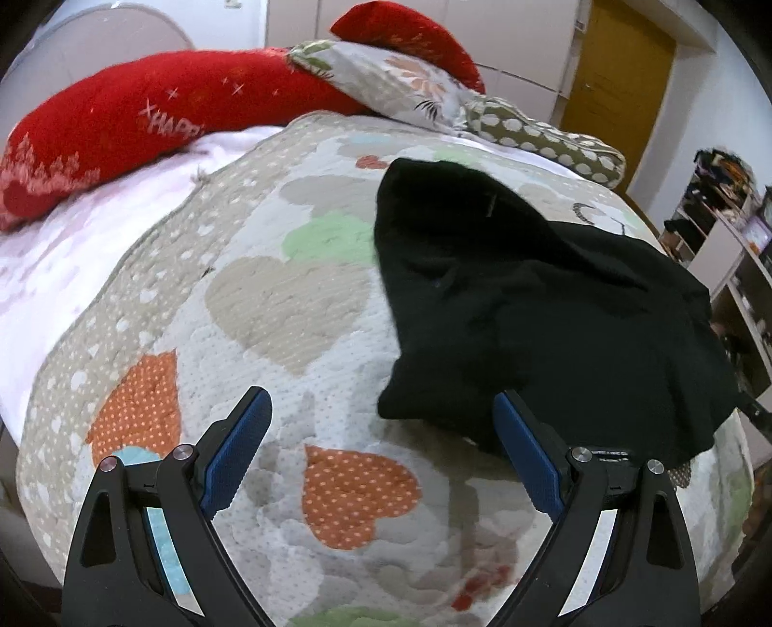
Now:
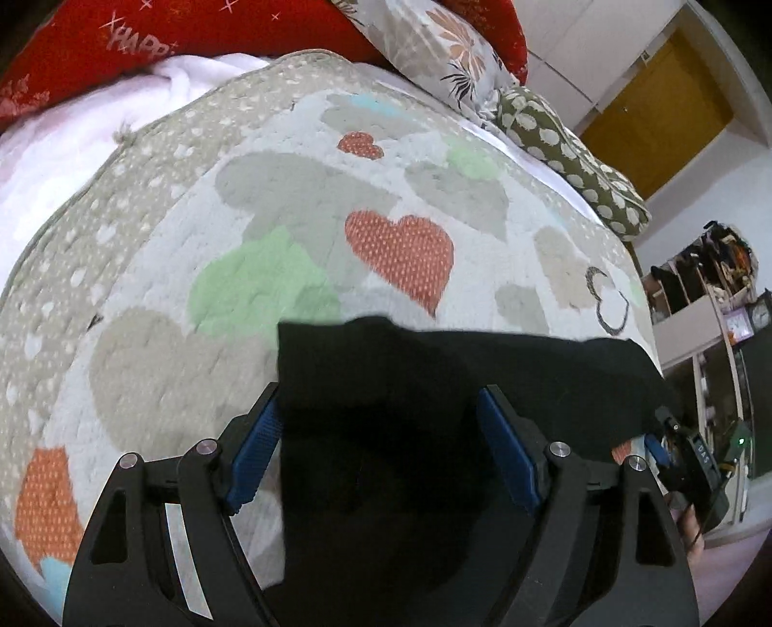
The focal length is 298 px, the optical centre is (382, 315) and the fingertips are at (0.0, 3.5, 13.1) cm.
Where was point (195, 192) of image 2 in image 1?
[267, 202]
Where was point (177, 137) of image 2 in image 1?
[241, 176]
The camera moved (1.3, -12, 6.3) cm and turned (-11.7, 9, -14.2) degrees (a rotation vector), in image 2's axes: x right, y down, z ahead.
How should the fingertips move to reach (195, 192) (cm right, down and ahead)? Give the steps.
Match in image 1: (267, 202)
Lens distortion: noticeable, but triangulation still works here
Without the rotation = (267, 202) rotated by (11.7, -9, 14.2) degrees = (238, 76)
Shift in y = 76 - 192 = -116 px
Pixels from centre = 76 - 315 = -239 px
Depth = (focal length * move down - pixels from centre * move ahead) / shift = (298 * (-12) - (-239) * 6.3) / (-116) = (-3576 - (-1505.7)) / (-116) = -2070.3 / (-116) = 17.8 cm
Right of the camera ~ -14.1 cm
Down from the camera ~ -9.3 cm
Offset = (right, down, depth) - fingertips = (-14.1, -9.3, 17.8) - (0.0, 3.5, 13.1) = (-14.1, -12.8, 4.7) cm
Would closing now pinch that exact spot? no
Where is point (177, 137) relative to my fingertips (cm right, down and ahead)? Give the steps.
Match in image 1: (241, 176)
Lens distortion: too large to triangulate
Depth ~ 17.9 cm
Right of the camera ~ -17.9 cm
Down from the camera ~ -15.6 cm
Offset = (right, down, depth) - fingertips = (-17.9, -15.6, 17.9) - (0.0, 3.5, 13.1) = (-17.9, -19.1, 4.8) cm
Would closing now pinch that exact spot? no
